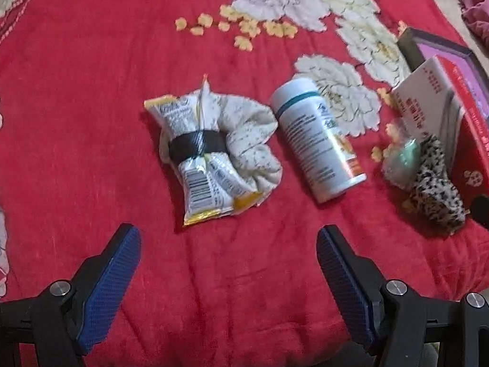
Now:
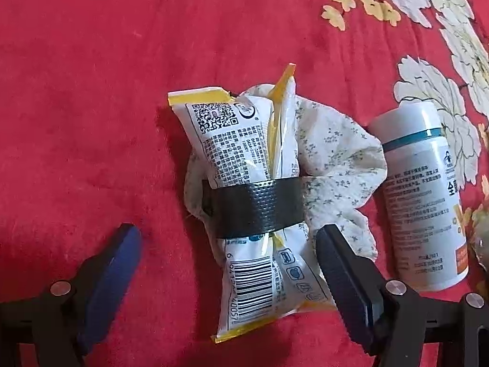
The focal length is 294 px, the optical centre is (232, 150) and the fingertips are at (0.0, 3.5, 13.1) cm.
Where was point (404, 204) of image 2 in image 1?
[298, 141]
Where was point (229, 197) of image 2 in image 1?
[179, 142]
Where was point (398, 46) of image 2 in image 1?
[295, 51]
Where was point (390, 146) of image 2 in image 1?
[282, 109]
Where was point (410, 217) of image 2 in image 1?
[303, 148]
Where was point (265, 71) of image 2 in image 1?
[198, 84]
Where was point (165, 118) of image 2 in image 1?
[144, 114]
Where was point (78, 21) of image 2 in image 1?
[83, 71]
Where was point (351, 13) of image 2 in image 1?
[257, 37]
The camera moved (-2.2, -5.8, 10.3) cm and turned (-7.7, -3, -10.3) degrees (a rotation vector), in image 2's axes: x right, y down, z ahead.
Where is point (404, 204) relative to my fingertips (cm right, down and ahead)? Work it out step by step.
Same point in image 1: (298, 141)
Lens distortion: too large to triangulate
Depth ~ 14.0 cm
Right of the camera ~ 9.5 cm
Down from the camera ~ 3.0 cm
Offset = (right, down, depth) - fingertips = (9.5, 3.0, 14.0) - (0.0, 3.5, 13.1) = (9.5, -0.5, 0.9) cm
Between the fingers? no
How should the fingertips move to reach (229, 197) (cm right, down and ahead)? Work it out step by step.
Same point in image 1: (179, 142)
Lens distortion: small
Without the rotation = (179, 142) rotated by (7.7, 3, 10.3) degrees = (200, 94)
Parallax in y = 94 - 197 = -103 px
Pixels from centre = 94 - 150 = -56 px
Depth = (focal length * move down - pixels from centre * move ahead) / parallax = (294 * (-5.8) - (-56) * 10.3) / (-103) = (-1705.2 - (-576.8)) / (-103) = -1128.4 / (-103) = 11.0 cm
Right of the camera = (x - centre x) * depth / focal length = (229 - 232) * 11.0 / 294 = -0.1 cm
Down from the camera = (y - centre y) * depth / focal length = (197 - 150) * 11.0 / 294 = 1.8 cm
Offset = (right, down, depth) - fingertips = (-0.1, 1.8, 11.0) - (0.0, 3.5, 13.1) = (-0.1, -1.7, -2.1) cm
Between the fingers? no
